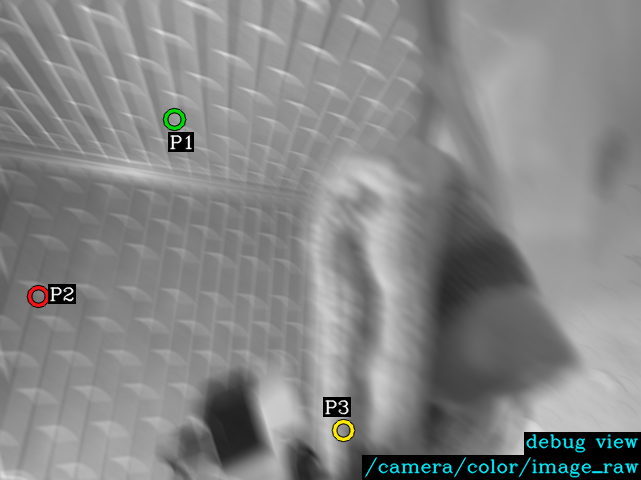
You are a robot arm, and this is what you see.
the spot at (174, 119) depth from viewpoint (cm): 65
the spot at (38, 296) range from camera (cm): 69
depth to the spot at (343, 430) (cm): 6
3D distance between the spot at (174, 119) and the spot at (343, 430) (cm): 70
